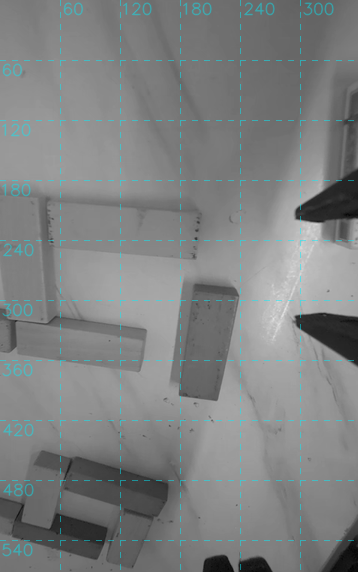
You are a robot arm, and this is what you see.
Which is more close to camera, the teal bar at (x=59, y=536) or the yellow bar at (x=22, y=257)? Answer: The yellow bar is in front.
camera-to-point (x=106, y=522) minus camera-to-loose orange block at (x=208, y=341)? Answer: by 100 mm
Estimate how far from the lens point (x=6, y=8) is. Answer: 125 mm, roughly.
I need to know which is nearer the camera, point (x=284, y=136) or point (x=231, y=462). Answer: It's point (x=284, y=136).
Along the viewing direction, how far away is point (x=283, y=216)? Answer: Estimated at 160 mm.
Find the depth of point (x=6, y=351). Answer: Depth: 190 mm.
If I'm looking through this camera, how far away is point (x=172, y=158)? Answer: Roughly 150 mm from the viewpoint.
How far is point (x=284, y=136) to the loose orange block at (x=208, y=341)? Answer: They're about 139 mm apart.
